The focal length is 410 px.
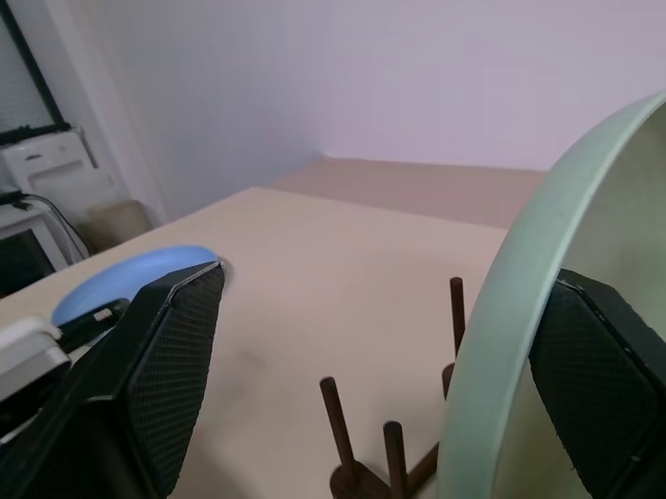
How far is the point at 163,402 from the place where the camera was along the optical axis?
6.7cm

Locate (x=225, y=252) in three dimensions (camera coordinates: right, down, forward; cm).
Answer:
(-14.7, 0.4, 58.6)

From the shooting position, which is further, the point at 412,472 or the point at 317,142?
the point at 317,142

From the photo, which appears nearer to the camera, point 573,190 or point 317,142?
point 573,190

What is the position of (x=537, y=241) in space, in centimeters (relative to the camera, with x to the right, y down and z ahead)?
(4.2, -0.1, 8.2)

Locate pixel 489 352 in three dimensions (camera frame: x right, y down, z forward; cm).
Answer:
(3.2, 2.0, 8.0)

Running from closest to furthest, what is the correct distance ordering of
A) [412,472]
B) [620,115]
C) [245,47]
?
[620,115] < [412,472] < [245,47]

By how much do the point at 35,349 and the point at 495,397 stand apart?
0.597 ft

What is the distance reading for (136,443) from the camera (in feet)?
0.193

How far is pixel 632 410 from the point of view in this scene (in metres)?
0.062

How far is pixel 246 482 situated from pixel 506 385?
0.230 meters

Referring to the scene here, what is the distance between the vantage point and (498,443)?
74 mm

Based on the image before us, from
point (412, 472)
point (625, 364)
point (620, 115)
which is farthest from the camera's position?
point (412, 472)

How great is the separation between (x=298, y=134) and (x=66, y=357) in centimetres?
78.7

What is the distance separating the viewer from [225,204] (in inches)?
30.95

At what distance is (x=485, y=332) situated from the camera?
0.268 feet

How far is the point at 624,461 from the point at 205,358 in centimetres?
7.7

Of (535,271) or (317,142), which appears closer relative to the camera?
(535,271)

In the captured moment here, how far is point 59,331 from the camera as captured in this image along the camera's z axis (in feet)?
0.622

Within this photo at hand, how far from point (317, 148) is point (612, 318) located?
0.856 metres

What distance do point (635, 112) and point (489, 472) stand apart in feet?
0.279

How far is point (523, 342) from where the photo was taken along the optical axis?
0.251 feet

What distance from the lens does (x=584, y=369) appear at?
7.1 centimetres
